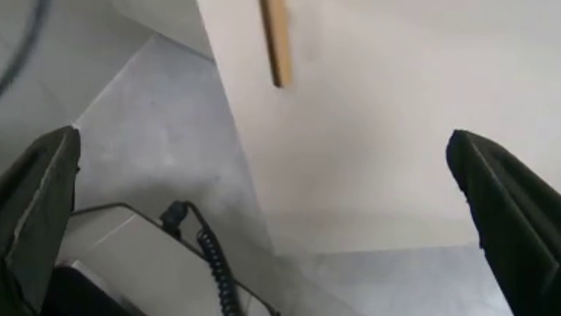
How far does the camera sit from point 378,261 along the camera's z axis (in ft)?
2.534

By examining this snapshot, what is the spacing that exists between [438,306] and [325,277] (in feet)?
0.554

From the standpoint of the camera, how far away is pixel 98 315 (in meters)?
0.600

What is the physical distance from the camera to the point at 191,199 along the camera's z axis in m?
0.846

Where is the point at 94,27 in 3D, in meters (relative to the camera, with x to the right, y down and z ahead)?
(-0.343, -0.241, 0.845)

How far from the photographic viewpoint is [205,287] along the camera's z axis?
0.620m

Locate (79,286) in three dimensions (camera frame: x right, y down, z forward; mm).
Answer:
(-278, 178, 634)

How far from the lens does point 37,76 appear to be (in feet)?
2.592

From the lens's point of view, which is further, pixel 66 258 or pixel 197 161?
pixel 197 161

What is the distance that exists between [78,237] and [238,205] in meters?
0.275

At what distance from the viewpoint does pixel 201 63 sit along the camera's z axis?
958 mm

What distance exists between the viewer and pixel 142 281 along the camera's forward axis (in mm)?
626

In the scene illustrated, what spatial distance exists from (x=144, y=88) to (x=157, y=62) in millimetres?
64

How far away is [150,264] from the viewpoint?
64.0 cm

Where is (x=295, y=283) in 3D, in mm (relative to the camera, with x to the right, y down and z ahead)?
(21, 201, 771)

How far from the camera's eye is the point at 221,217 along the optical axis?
32.59 inches

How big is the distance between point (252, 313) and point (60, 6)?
0.590 metres

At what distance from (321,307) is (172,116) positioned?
0.449 metres

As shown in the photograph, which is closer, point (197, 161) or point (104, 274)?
point (104, 274)

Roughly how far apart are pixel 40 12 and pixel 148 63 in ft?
0.864
